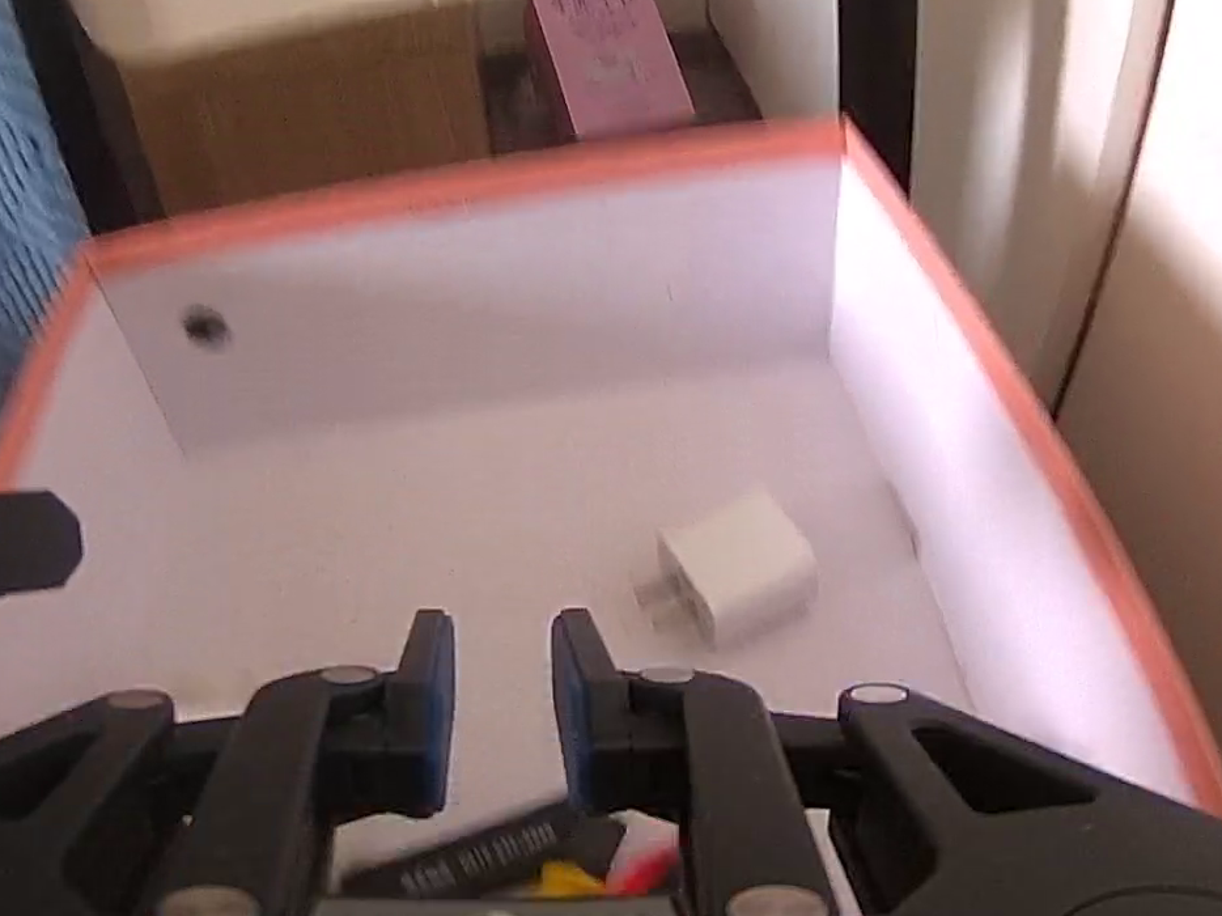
If a horizontal line swept down the image from its top edge, which would it touch first, the white plug charger seen at [735, 573] or the black lighter seen at [469, 859]? Return JSON.

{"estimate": "the white plug charger"}

If this photo were printed across a two-page spread, which page would the salmon-pink box seen at [1057, 493] be on, right or left? Return JSON.

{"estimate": "right"}

If the black lighter seen at [469, 859] had been mistakenly moved to exactly where the white plug charger seen at [735, 573] is, which way would it need to go back in the image, left or right? Return JSON.

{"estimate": "left"}

